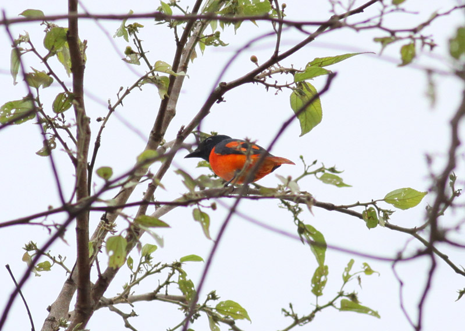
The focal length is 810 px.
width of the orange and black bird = 2.5 inches
